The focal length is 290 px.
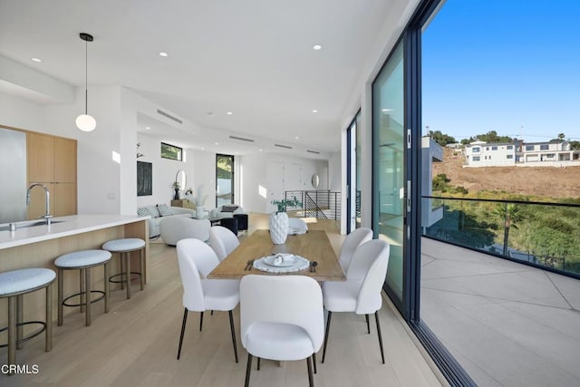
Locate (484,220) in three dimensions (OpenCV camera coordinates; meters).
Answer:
(3.25, 0.45, 4.79)

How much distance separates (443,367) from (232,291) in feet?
5.06

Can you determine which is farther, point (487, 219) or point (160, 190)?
point (160, 190)

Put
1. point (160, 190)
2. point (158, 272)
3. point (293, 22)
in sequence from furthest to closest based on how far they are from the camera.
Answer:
point (160, 190) > point (158, 272) > point (293, 22)

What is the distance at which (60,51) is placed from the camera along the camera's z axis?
3576mm

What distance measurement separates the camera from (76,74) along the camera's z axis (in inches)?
171

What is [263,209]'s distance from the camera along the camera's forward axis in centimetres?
1249

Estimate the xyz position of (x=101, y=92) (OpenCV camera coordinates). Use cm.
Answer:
(-315, -168, 480)

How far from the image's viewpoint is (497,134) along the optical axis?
394 cm

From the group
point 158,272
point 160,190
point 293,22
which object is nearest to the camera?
point 293,22

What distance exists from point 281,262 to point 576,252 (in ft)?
12.7

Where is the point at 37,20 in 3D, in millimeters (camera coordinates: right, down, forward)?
(-2550, -1749, 2896)

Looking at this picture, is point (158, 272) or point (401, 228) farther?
point (158, 272)

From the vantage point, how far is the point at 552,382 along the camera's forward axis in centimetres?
181

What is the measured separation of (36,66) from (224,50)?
2.85 m

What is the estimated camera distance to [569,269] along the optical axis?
375 centimetres

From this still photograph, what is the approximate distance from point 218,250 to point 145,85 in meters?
3.54

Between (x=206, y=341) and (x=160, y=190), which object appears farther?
(x=160, y=190)

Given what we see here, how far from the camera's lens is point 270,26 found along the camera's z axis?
2990mm

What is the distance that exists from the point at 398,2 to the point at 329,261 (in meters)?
2.26

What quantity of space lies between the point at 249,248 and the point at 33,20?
3193 millimetres

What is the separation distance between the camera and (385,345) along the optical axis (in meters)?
2.26

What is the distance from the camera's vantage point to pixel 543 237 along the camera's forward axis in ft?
12.6
